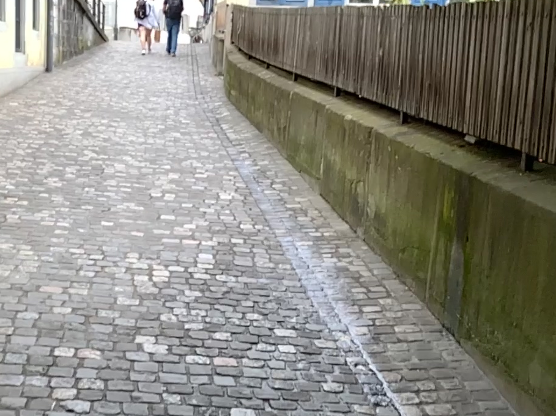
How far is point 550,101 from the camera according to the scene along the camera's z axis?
3.68 metres

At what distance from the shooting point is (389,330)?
4375mm

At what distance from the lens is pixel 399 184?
512 cm

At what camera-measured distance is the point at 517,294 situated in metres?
3.60

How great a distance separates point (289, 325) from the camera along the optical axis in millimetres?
4309

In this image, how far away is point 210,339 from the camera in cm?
403

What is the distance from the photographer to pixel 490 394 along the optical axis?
3672mm

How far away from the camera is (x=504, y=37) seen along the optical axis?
4134 mm

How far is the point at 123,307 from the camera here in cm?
431
